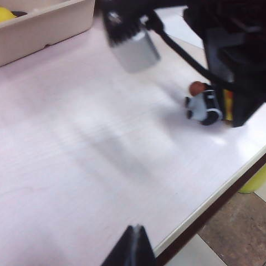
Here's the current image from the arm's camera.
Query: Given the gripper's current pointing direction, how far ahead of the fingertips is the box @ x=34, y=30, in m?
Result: approx. 0.208 metres
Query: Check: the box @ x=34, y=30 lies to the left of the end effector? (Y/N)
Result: Y
